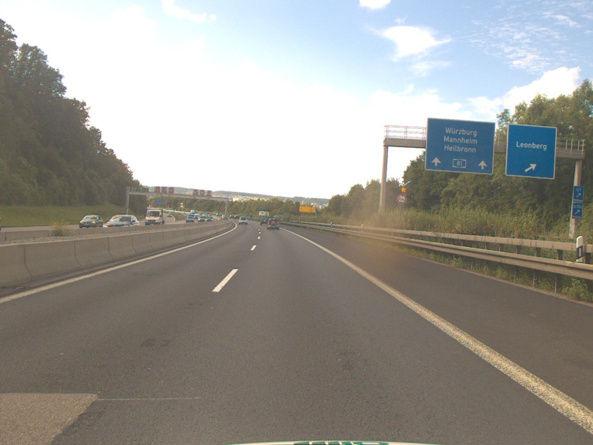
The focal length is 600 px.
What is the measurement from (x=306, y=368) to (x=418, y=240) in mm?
22956

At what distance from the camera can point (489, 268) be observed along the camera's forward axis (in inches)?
787

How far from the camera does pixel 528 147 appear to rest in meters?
47.6

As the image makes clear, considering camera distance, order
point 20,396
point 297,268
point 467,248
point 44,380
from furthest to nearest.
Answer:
1. point 467,248
2. point 297,268
3. point 44,380
4. point 20,396

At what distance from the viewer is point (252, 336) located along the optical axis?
7.94 metres

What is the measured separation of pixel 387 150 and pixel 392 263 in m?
27.1

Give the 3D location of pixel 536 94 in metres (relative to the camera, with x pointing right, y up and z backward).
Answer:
(26.11, 13.33, -64.49)

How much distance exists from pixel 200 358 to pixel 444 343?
9.97 ft

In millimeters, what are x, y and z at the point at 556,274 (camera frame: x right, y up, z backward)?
(6817, -1297, -15581)

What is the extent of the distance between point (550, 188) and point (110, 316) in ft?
183

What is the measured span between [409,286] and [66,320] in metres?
8.08

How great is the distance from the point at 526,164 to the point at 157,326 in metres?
42.8

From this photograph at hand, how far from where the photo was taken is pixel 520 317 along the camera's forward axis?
970 cm

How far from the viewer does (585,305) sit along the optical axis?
11242 mm

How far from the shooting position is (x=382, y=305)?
36.1 feet

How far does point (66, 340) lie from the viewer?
7.63 m

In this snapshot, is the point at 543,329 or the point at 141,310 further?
the point at 141,310

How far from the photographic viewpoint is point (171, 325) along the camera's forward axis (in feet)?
28.6

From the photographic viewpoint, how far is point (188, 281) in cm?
1497

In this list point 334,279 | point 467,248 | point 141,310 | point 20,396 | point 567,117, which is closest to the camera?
point 20,396

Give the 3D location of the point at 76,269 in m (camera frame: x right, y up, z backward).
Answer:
(-6.32, -1.30, -17.39)

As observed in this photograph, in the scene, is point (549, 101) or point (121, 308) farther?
point (549, 101)

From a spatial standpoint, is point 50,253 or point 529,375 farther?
point 50,253
